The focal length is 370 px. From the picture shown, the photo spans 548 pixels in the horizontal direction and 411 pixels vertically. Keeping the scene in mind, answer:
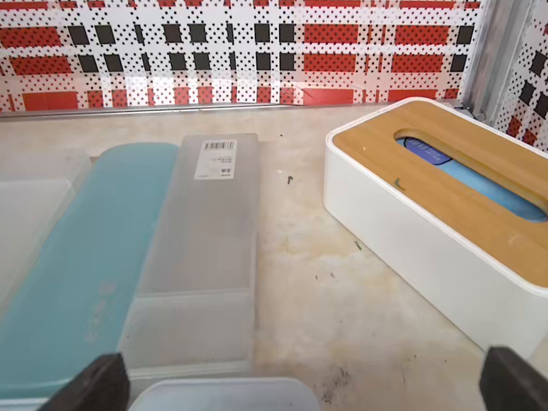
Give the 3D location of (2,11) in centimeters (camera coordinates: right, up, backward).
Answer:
(-30.6, 20.7, -42.6)

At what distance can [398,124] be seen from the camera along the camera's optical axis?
0.299m

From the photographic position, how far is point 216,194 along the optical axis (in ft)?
1.002

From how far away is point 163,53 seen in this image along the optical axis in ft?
1.532

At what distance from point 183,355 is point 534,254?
0.652 feet

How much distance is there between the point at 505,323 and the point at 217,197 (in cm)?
21.0

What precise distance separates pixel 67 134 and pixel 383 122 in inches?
12.92

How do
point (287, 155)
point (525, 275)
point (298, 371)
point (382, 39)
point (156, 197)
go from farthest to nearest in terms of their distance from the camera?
point (382, 39), point (287, 155), point (156, 197), point (298, 371), point (525, 275)

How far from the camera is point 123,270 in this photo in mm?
260

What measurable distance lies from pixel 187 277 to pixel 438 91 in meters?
0.410

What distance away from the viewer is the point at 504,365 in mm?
85

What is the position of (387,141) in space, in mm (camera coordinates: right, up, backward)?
(90, 47, -282)

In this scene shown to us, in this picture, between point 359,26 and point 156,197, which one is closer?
point 156,197

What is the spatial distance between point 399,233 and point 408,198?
2.4 centimetres

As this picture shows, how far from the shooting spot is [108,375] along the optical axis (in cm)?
9.3

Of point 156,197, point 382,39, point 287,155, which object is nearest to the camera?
point 156,197

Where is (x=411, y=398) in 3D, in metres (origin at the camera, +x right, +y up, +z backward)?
(0.076, -0.097, -0.207)

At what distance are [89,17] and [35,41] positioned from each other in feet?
0.242

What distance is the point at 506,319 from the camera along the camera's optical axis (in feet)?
0.645

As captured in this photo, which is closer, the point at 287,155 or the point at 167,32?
the point at 287,155

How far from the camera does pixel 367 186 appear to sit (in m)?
0.255

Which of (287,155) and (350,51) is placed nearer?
(287,155)

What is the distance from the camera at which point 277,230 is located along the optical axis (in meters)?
0.304
